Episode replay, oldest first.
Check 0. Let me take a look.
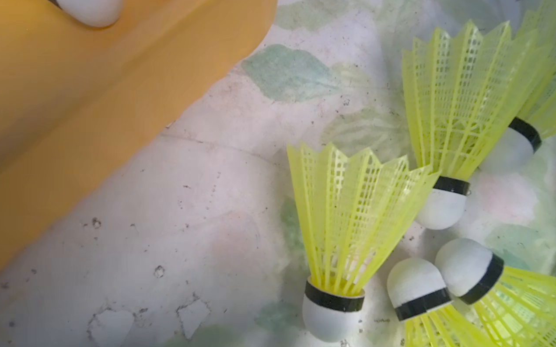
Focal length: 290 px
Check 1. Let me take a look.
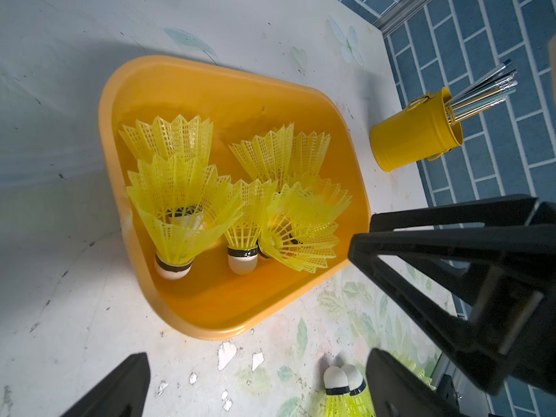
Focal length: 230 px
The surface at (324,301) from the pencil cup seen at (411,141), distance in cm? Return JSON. {"estimate_cm": 30.7}
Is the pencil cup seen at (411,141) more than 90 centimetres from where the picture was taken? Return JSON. {"estimate": false}
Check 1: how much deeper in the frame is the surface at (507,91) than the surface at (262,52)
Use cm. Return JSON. {"estimate_cm": 8.8}
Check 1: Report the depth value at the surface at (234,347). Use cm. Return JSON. {"estimate_cm": 20.0}
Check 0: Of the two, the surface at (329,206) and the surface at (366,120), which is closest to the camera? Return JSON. {"estimate": "surface at (329,206)"}
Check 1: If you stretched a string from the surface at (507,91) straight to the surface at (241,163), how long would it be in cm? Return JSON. {"estimate_cm": 44.0}
